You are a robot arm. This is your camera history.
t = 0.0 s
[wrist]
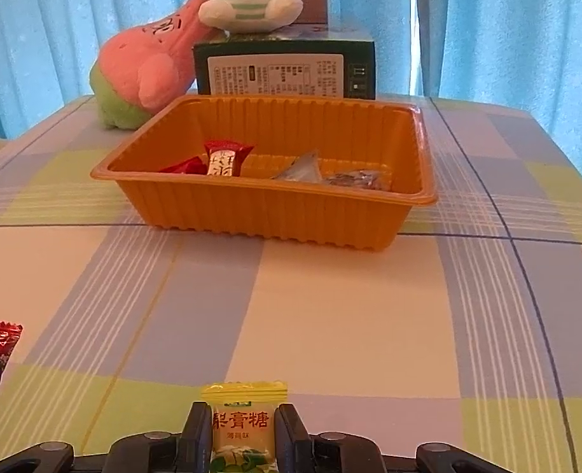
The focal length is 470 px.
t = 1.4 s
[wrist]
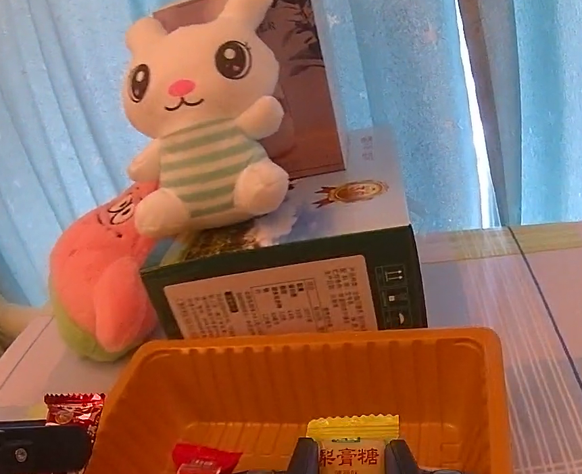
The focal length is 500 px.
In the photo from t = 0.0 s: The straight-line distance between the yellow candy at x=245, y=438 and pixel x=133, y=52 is 58 cm.
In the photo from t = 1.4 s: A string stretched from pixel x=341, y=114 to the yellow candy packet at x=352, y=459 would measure 36 cm.
